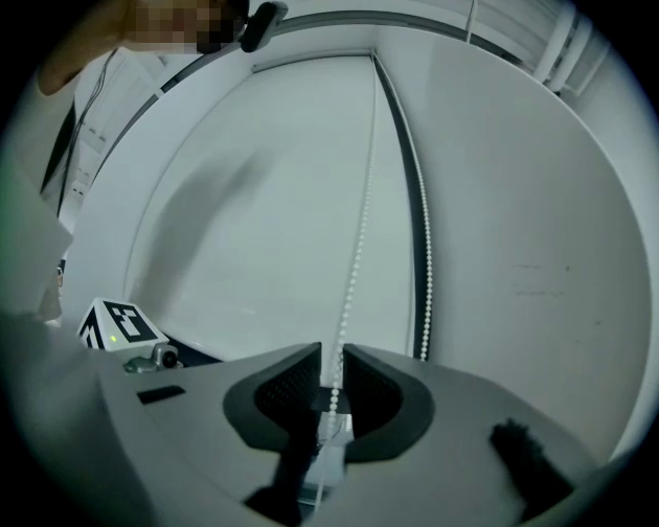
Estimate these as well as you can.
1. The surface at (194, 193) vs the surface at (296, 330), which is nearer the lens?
the surface at (296, 330)
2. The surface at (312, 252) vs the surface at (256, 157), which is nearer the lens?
the surface at (312, 252)
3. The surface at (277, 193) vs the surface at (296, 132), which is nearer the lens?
the surface at (277, 193)
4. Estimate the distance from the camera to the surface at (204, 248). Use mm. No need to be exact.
245 millimeters
